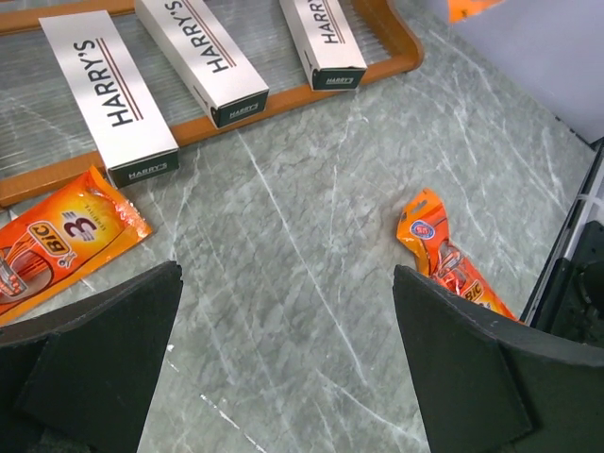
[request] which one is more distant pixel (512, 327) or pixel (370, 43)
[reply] pixel (370, 43)
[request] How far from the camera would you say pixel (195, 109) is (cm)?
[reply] 38.1
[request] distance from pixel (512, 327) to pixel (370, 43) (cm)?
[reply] 50.0
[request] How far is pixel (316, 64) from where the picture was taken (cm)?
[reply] 38.1
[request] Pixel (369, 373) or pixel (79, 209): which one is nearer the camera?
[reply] pixel (79, 209)
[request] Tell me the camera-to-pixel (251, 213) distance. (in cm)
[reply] 36.3
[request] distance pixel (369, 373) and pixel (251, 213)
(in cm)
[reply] 18.7
